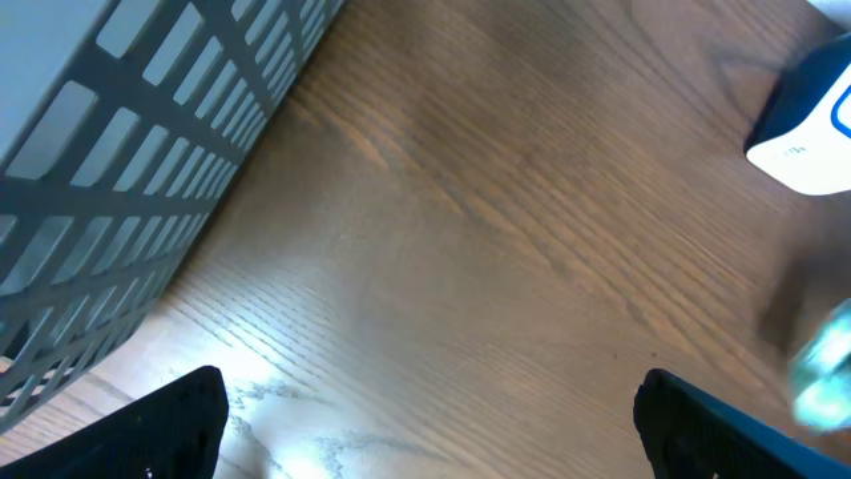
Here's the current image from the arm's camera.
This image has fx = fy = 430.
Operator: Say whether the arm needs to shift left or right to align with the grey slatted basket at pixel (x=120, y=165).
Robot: Left.
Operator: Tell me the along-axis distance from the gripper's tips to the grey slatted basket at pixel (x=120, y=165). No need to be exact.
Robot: 7 centimeters.
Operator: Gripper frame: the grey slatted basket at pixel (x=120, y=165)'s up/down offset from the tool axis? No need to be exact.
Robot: Up 3 centimeters.
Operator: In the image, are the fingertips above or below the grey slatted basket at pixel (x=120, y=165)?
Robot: Below.
